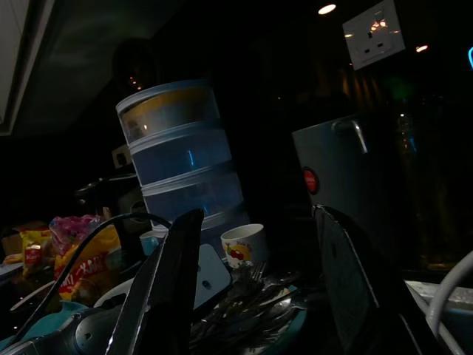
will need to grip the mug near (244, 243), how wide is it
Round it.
8 centimeters
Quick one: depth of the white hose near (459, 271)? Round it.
28 centimeters
